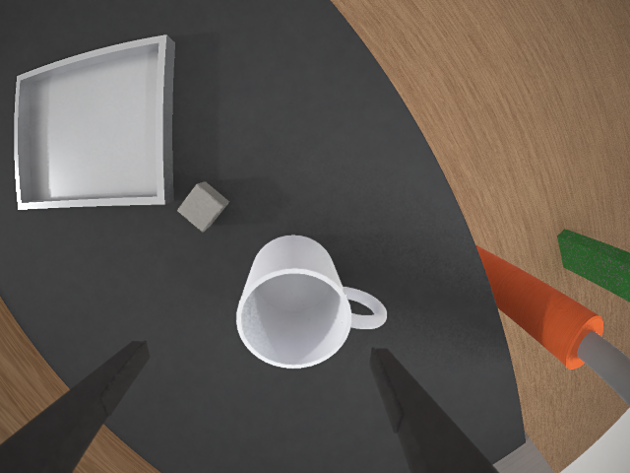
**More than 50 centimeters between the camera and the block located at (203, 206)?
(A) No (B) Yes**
(A) No

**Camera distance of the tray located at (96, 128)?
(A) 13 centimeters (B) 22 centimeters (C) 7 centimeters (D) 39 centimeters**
(B) 22 centimeters

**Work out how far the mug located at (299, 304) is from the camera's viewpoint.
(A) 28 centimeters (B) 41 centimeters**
(A) 28 centimeters

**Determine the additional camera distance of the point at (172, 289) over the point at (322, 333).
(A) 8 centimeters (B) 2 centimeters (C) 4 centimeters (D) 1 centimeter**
(C) 4 centimeters

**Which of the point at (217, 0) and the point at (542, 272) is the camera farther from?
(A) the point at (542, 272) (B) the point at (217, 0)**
(A) the point at (542, 272)

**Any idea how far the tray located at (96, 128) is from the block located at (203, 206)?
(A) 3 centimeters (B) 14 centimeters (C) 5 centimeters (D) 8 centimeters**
(B) 14 centimeters

